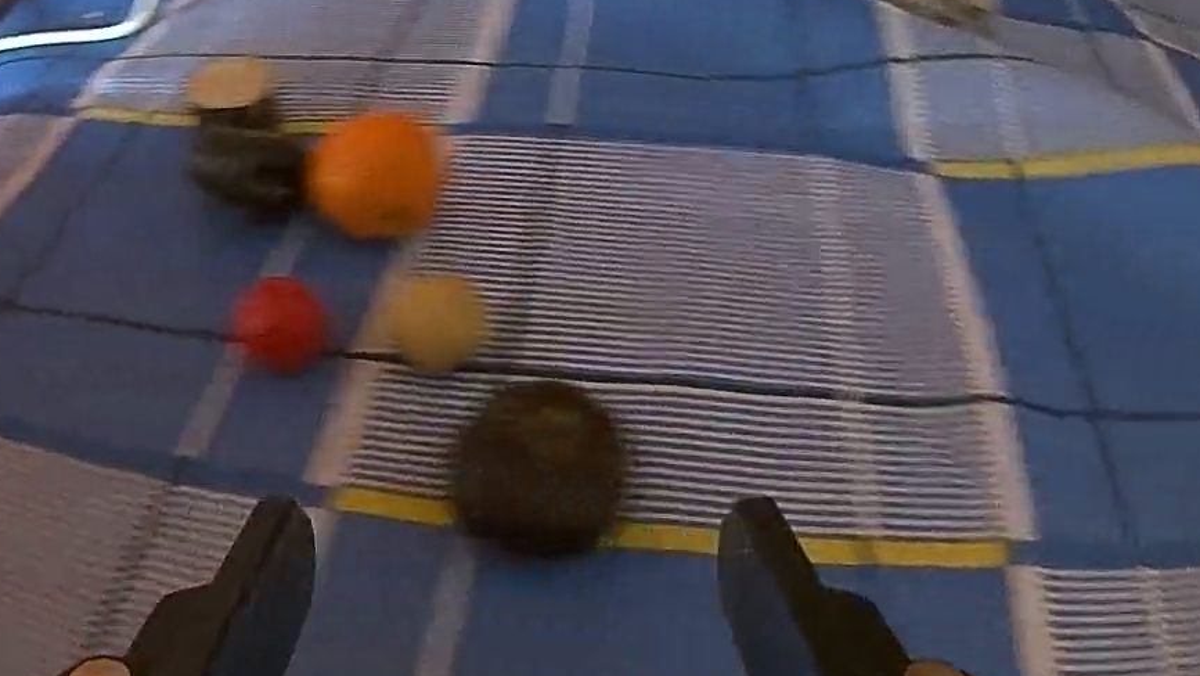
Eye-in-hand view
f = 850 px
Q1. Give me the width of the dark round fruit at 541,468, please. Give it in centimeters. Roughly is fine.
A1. 4

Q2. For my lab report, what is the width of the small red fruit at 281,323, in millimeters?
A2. 25

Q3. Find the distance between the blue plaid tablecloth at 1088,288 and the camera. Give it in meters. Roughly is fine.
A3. 0.23

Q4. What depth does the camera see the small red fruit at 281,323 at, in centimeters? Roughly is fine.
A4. 22

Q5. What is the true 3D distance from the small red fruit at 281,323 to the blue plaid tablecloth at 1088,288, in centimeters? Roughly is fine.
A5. 25

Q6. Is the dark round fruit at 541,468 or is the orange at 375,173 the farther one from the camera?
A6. orange

